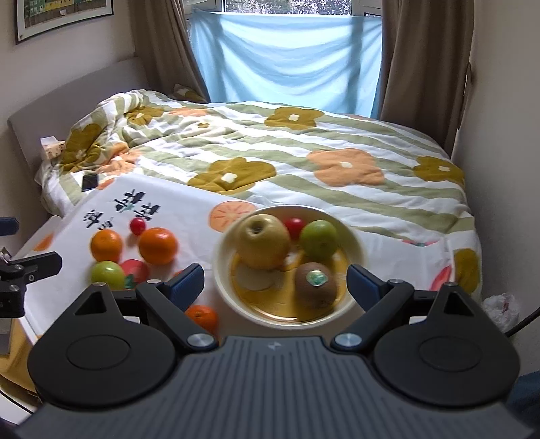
camera range to pixel (333,148)	95.7 centimeters
which farther pixel (463,133) vs pixel (136,74)	Pixel (136,74)
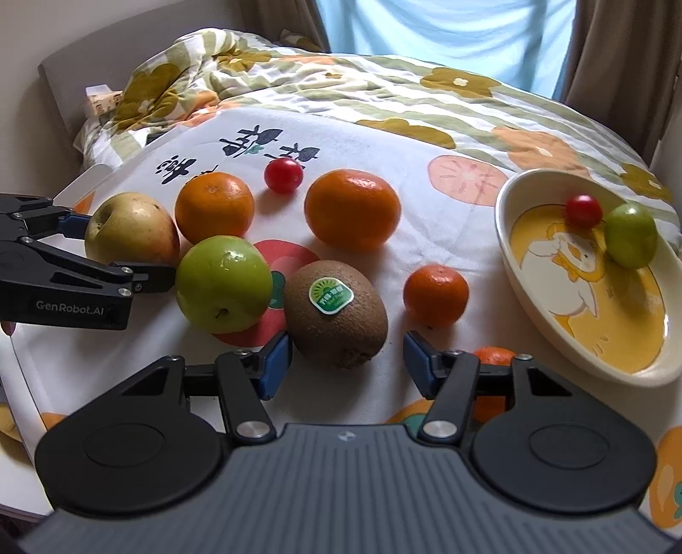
camera range to pixel (235,142)	32.3 centimeters
which farther pixel (228,55) vs pixel (289,210)	Pixel (228,55)
